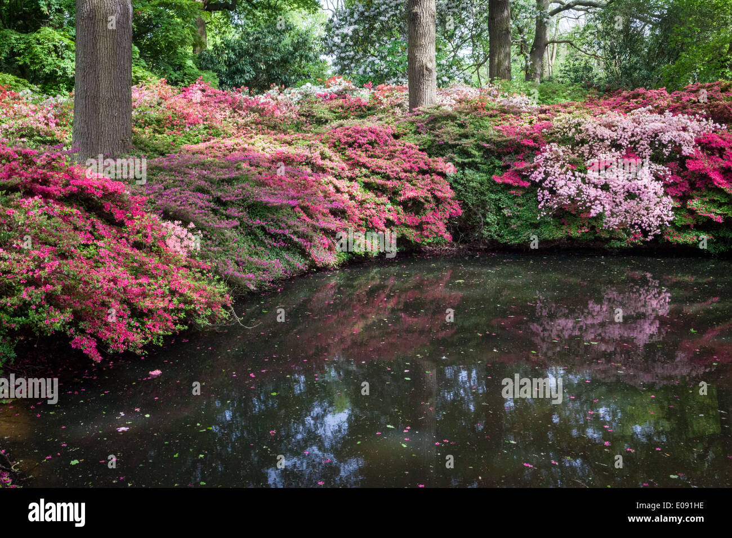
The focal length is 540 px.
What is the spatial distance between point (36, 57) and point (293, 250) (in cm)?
1022

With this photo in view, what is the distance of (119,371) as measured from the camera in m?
4.49

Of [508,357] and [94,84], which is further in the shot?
[94,84]

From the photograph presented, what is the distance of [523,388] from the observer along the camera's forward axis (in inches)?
160

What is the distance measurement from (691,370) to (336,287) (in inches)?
172

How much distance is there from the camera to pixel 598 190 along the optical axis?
911 centimetres

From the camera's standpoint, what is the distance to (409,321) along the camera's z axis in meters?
5.87

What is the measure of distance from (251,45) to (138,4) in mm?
4010

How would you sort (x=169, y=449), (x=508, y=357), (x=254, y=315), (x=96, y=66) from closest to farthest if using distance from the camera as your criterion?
(x=169, y=449) < (x=508, y=357) < (x=254, y=315) < (x=96, y=66)

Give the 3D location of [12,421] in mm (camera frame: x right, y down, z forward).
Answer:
(-2365, 1023, 3598)

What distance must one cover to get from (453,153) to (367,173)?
1.96 meters

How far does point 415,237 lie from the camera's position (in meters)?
9.64

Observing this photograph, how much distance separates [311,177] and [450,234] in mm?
2969

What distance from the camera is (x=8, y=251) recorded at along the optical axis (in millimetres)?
4105

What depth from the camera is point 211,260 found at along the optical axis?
6129 mm

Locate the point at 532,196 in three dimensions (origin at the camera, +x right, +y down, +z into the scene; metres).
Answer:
(3.07, -1.35, 9.91)

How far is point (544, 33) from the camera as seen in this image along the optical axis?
19.3 meters

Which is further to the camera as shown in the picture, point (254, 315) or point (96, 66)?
point (96, 66)

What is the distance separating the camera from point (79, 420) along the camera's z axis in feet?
11.8

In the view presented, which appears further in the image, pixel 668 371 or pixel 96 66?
pixel 96 66

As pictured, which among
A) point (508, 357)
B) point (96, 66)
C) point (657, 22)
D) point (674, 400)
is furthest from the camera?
point (657, 22)

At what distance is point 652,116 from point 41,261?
964cm

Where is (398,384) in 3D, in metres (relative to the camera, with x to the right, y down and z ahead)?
(0.25, 0.90, 4.19)
